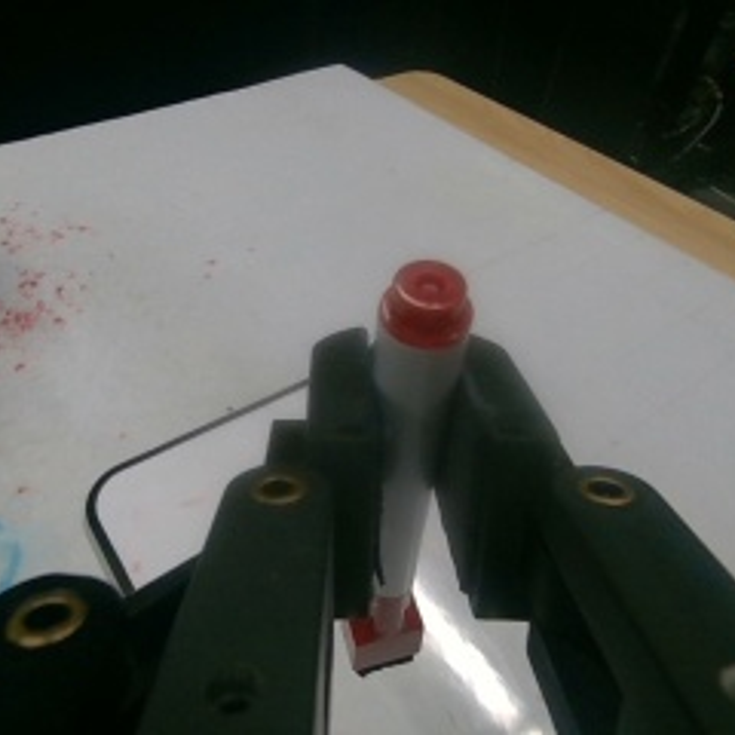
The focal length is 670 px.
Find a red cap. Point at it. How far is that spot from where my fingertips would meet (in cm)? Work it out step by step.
Where the fingertips would meet: pixel (400, 418), depth ~ 11.2 cm
Red cap: pixel (427, 313), depth ~ 8.3 cm
Forward = object depth - fingertip depth = 8.3 - 11.2 = -2.9 cm
Right of the fingertips ~ 0.1 cm
Down from the fingertips ~ -1.5 cm
Total distance = sqrt(forward**2 + right**2 + down**2) = sqrt((-2.9)**2 + 0.1**2 + (-1.5)**2) = 3.3 cm
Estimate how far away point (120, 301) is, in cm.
32.6
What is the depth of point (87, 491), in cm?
24.6
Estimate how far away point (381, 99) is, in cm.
50.9
